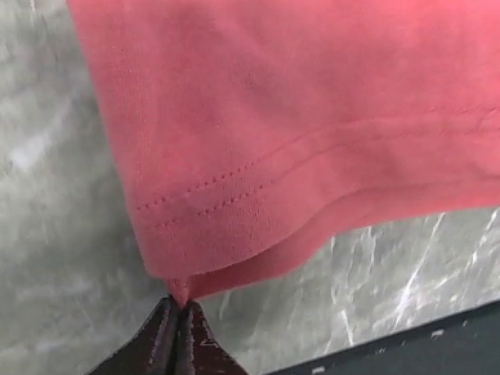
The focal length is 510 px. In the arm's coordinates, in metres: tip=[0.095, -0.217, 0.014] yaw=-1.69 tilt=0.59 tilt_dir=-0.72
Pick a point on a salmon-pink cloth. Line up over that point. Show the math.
Salmon-pink cloth: pixel (302, 90)
Going straight down, the gripper lands at: (174, 300)
Gap right in the image ≈ 0.035 m
Gap up in the image ≈ 0.062 m
Image right, in the arm's axes = (cos(yaw), sin(yaw)) = (cos(-1.69), sin(-1.69)) = (-0.119, -0.993)
Image up, in the arm's axes = (-sin(yaw), cos(yaw)) = (0.993, -0.119)
Move = gap right × image right + gap up × image up = 0.035 × (-0.119, -0.993) + 0.062 × (0.993, -0.119) = (0.057, -0.042) m
Goal = tip + move = (0.095, -0.217) + (0.057, -0.042) = (0.152, -0.259) m
Length of the move = √(0.057² + (-0.042)²) = 0.071 m
Lined up already (within 0.02 m)? 0.071 ≥ 0.02, so no
